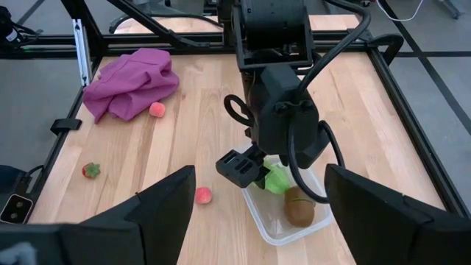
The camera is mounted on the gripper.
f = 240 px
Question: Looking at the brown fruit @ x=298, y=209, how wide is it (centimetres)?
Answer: 4.4

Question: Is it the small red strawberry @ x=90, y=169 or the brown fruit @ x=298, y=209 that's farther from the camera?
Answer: small red strawberry

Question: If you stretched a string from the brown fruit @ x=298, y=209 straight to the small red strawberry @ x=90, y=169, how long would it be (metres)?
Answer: 0.376

